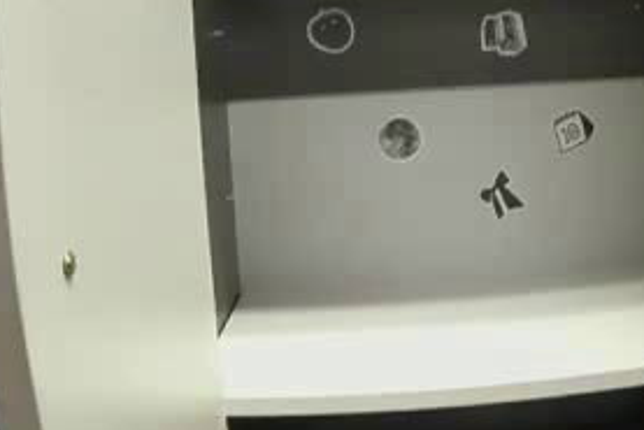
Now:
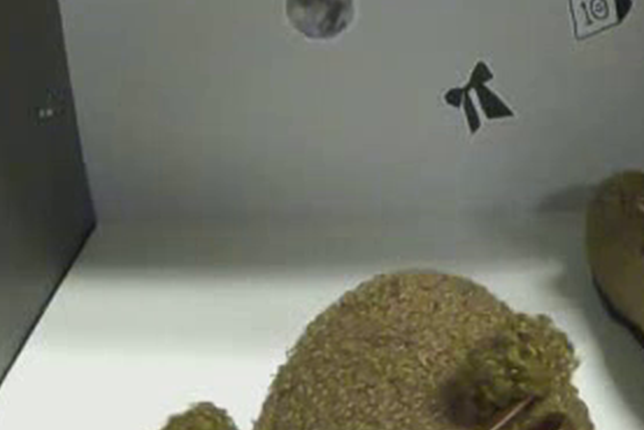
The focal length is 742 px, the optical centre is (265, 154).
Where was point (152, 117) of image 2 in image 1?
[289, 210]
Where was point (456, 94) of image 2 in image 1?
[487, 193]
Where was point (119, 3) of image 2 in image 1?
[269, 135]
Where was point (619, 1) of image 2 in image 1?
[586, 125]
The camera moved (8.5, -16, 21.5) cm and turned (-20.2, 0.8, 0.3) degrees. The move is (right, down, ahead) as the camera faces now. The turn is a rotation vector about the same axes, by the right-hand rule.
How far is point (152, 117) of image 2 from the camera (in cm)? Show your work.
Same point in image 1: (289, 210)
Lens distortion: too large to triangulate
Depth ≈ 46.9 cm
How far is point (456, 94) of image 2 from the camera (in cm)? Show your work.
Same point in image 1: (487, 193)
Lens distortion: too large to triangulate
Depth ≈ 44.7 cm
